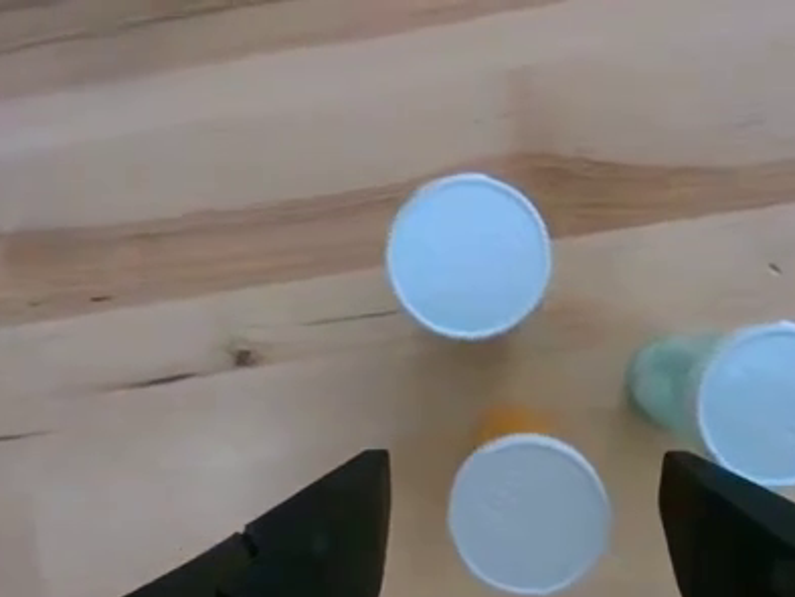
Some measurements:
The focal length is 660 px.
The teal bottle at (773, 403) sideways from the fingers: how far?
right: 3.5 centimetres
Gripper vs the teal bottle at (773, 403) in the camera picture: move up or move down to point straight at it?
up
